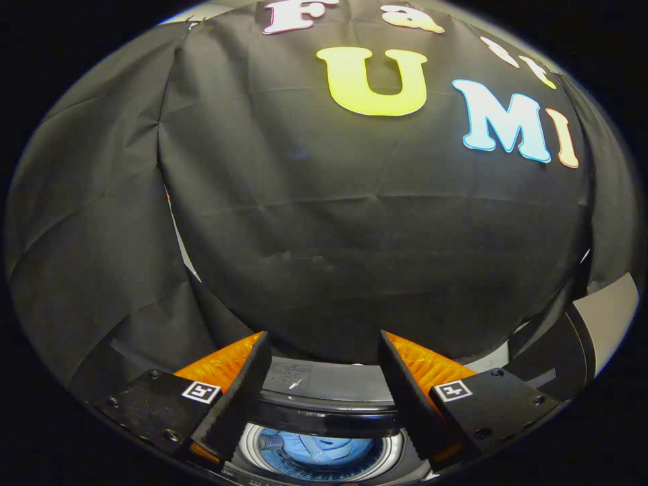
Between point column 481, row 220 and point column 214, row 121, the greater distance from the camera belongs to point column 481, row 220.
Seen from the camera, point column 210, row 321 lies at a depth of 62.6 cm.
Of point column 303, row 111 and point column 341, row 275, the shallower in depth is point column 303, row 111.
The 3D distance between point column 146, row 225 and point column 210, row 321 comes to 42.3 cm.
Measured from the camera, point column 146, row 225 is 42.1 cm away.
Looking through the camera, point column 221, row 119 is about 43.2 cm away.
